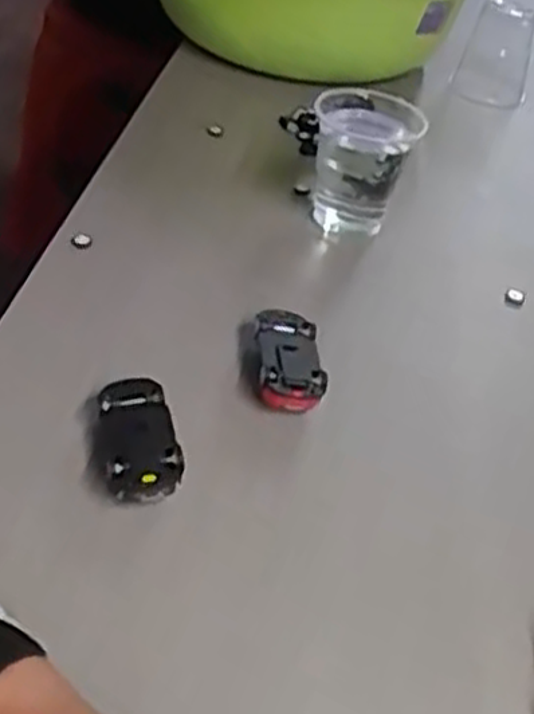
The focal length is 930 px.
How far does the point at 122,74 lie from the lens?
4.262 ft

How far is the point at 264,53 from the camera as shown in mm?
692

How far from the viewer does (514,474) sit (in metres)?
0.527

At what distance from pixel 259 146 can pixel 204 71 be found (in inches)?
4.51

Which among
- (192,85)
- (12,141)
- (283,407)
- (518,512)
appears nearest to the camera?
(283,407)

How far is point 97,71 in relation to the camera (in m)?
1.347

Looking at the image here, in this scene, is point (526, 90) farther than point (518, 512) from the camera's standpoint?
Yes

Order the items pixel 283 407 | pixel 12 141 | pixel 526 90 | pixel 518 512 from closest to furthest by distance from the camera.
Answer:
1. pixel 283 407
2. pixel 518 512
3. pixel 526 90
4. pixel 12 141

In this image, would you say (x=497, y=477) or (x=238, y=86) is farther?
(x=238, y=86)

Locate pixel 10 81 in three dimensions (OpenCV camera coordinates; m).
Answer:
(-0.625, -0.669, 2.202)

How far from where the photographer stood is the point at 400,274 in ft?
1.849

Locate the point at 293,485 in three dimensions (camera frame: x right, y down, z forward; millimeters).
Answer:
(12, 57, 425)

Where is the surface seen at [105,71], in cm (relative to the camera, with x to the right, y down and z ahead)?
(-23.8, -41.9, 133.2)

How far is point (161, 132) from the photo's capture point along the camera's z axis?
0.635 m

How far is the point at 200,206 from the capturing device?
1.930 feet

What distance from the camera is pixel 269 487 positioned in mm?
422

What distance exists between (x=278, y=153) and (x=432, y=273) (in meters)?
0.145

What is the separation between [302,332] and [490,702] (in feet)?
0.618

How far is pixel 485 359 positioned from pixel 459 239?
105mm

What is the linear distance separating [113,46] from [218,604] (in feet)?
3.596

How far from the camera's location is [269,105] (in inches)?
26.85

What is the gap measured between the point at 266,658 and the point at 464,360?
0.739 ft

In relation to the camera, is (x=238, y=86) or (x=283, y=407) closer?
(x=283, y=407)
